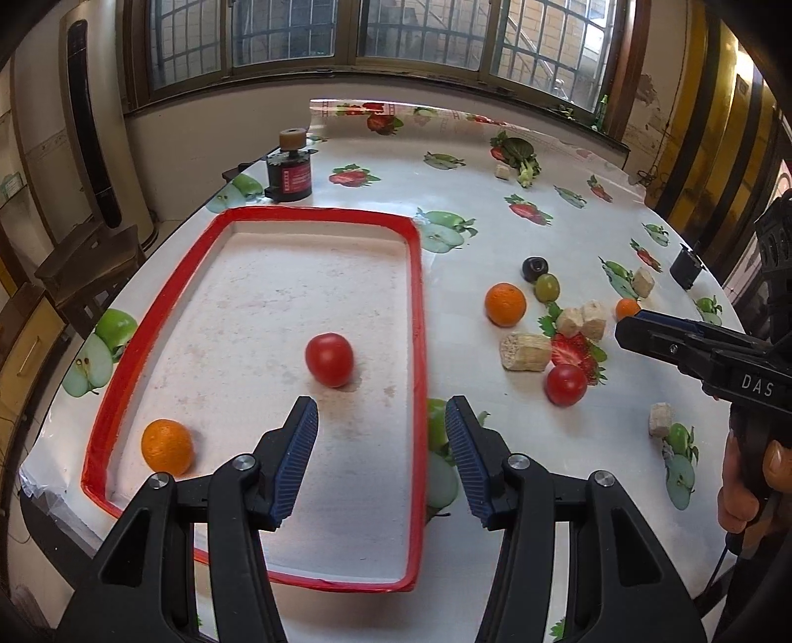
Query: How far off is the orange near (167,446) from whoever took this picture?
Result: 12.8 cm.
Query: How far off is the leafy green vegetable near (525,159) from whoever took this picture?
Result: 50.0 cm.
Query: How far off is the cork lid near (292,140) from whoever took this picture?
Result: 30.2 cm.
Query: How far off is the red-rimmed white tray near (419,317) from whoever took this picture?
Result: 21.0 cm.
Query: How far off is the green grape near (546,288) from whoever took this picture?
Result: 25.6 cm.
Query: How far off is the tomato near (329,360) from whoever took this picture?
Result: 18.1 cm.
